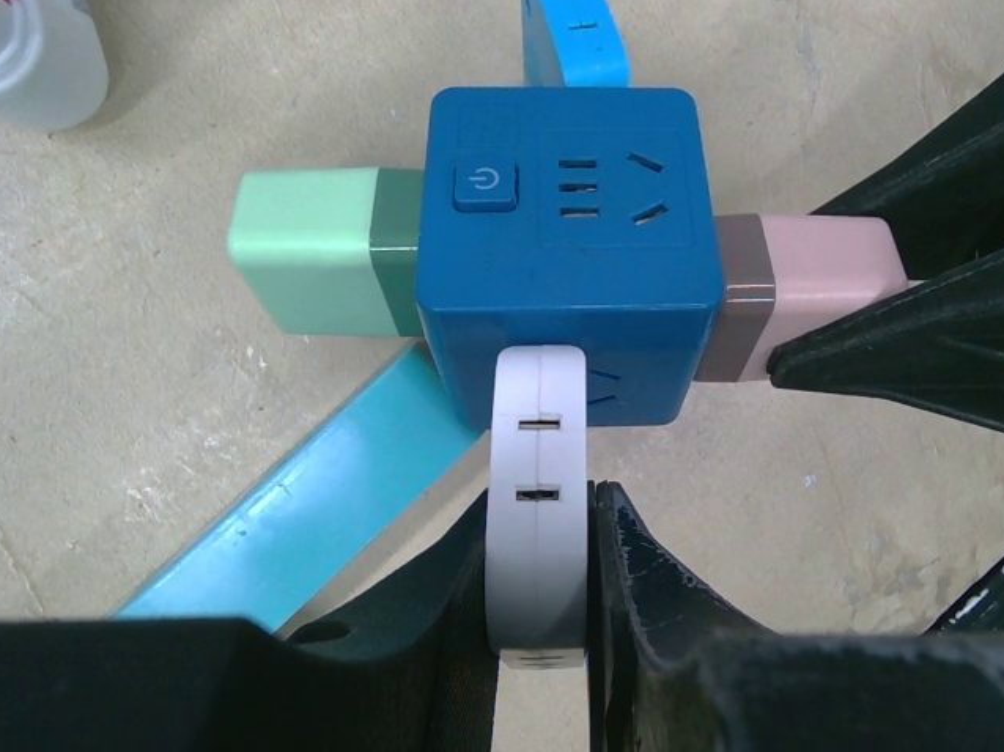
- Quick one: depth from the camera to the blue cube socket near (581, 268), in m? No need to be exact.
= 0.13
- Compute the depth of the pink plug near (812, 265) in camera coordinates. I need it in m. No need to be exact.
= 0.15
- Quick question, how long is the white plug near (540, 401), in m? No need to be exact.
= 0.05
